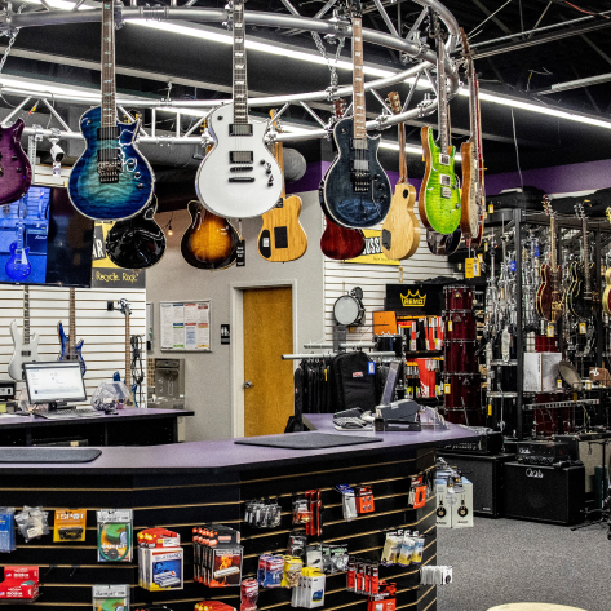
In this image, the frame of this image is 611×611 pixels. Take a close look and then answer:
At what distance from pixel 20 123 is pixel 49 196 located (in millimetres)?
1466

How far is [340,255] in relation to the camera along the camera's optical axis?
582 cm

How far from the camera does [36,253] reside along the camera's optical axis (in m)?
5.80

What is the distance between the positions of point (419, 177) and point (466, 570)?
6.48 m

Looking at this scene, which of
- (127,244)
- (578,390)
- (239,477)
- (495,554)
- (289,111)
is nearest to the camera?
(239,477)

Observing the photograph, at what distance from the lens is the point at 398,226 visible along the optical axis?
613cm

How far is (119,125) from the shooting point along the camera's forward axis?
189 inches

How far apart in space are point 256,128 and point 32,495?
6.62 ft

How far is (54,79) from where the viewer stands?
791 centimetres

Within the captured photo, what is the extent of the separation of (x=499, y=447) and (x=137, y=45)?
4699 mm

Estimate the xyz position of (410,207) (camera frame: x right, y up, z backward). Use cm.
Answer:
(70, 66, -620)

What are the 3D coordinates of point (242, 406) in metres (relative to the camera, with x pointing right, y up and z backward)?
(-0.78, -1.25, -11.21)

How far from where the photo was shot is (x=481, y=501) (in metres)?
8.15

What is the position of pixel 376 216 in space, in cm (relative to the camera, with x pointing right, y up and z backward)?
(36, 45, -468)

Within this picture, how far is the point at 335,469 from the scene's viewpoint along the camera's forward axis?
4.06 meters

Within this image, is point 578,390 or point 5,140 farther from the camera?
point 578,390

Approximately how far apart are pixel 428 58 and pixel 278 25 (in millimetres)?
835

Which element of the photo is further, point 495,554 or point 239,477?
point 495,554

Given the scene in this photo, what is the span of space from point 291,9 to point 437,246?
1948 millimetres

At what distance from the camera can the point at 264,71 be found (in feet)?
22.3

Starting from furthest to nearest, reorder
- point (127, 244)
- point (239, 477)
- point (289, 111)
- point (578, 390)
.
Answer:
point (289, 111)
point (578, 390)
point (127, 244)
point (239, 477)

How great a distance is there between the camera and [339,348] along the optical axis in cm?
750

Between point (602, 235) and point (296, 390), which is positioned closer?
point (296, 390)
